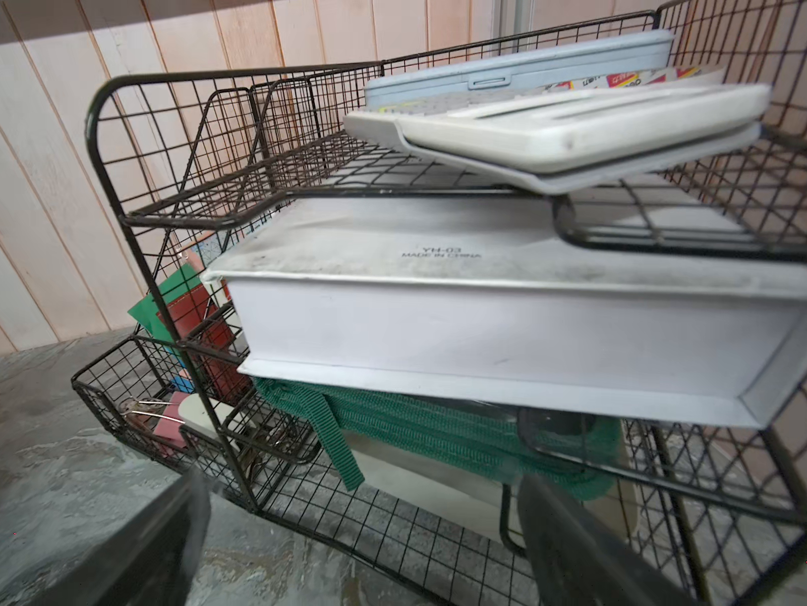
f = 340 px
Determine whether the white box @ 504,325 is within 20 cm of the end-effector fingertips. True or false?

true

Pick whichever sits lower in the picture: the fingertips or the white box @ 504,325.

the fingertips

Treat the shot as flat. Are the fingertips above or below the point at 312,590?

above

